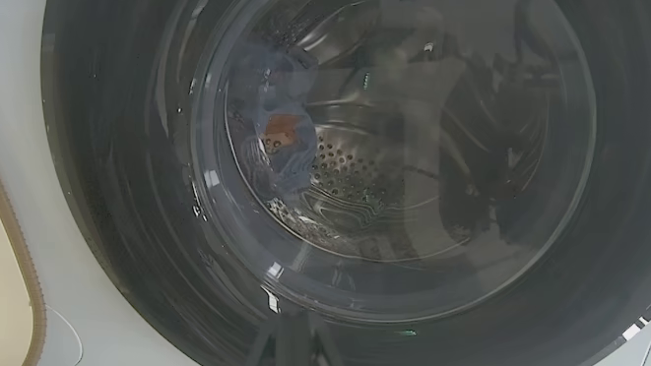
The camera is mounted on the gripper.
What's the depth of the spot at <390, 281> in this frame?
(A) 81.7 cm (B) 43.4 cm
(B)
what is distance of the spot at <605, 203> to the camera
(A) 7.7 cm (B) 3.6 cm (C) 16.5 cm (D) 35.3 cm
(D)
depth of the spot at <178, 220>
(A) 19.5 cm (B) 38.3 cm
(B)
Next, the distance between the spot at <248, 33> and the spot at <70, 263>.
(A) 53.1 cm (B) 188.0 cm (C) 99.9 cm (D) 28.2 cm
(D)
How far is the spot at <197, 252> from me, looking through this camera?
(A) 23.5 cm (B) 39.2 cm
(B)
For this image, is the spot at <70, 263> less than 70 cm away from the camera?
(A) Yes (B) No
(A)
